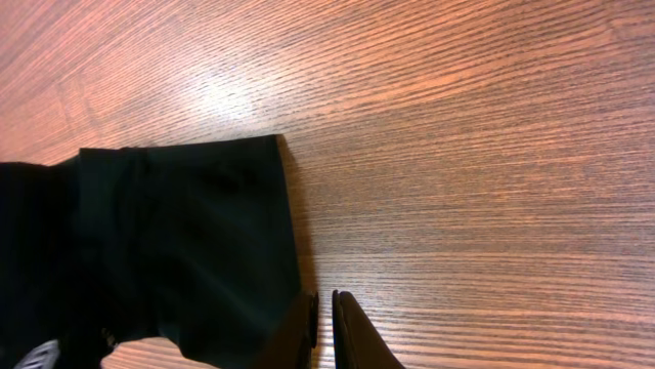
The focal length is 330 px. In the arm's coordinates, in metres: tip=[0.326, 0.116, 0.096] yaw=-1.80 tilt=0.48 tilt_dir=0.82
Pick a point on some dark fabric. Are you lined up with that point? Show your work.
Dark fabric: pixel (148, 250)
Going straight down, the gripper lands at: (401, 210)
Gap right in the image: about -0.213 m
Gap up in the image: about -0.062 m
Image right, in the arm's axes = (cos(yaw), sin(yaw)) = (cos(-1.80), sin(-1.80)) = (-0.227, -0.974)
Image up, in the arm's axes = (-sin(yaw), cos(yaw)) = (0.974, -0.227)
Move = gap right * image right + gap up * image up = -0.213 * (-0.227, -0.974) + (-0.062) * (0.974, -0.227) = (-0.012, 0.222) m
Target = tip + move = (0.326, 0.116) + (-0.012, 0.222) = (0.314, 0.338) m
Distance to move = sqrt((-0.012)^2 + 0.222^2) = 0.222 m
Lined up (within 0.02 m)? 0.222 >= 0.02, so no
